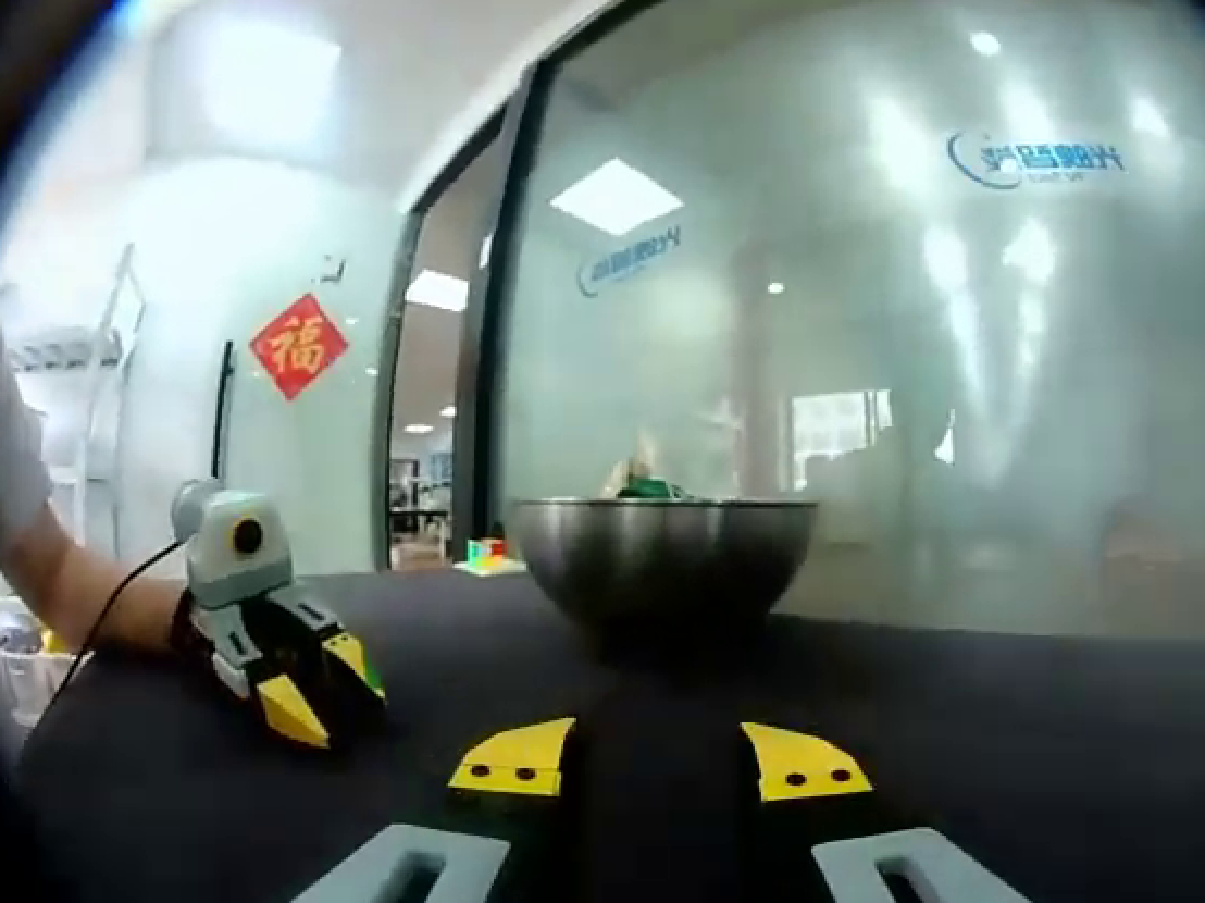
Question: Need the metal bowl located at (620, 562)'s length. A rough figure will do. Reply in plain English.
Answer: I make the metal bowl located at (620, 562) about 21 cm.

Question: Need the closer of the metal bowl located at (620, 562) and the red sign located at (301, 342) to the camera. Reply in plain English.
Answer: It's the metal bowl.

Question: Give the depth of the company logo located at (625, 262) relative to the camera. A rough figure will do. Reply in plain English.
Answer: Roughly 69 cm.

